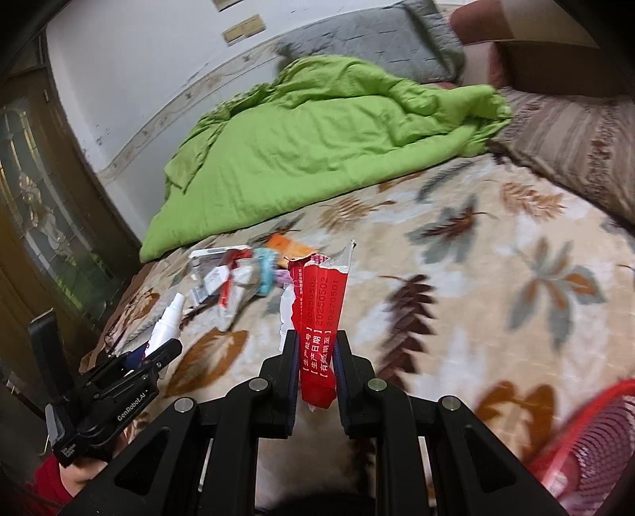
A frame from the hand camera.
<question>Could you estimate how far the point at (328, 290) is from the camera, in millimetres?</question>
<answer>Its depth is about 116 millimetres.</answer>
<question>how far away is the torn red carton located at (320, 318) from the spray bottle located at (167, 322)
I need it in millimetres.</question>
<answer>Roughly 193 millimetres.</answer>
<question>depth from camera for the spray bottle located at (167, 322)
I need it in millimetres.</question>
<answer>I'd estimate 222 millimetres.</answer>
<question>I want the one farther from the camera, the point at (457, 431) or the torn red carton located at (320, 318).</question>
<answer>The torn red carton located at (320, 318), by depth.</answer>
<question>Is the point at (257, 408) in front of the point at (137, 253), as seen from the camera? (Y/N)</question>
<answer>Y.</answer>
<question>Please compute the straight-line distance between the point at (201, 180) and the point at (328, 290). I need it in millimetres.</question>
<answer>The distance is about 718 millimetres.</answer>
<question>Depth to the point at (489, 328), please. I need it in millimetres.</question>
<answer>Looks like 181 millimetres.</answer>
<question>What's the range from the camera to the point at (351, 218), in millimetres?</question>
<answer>455 millimetres from the camera.</answer>
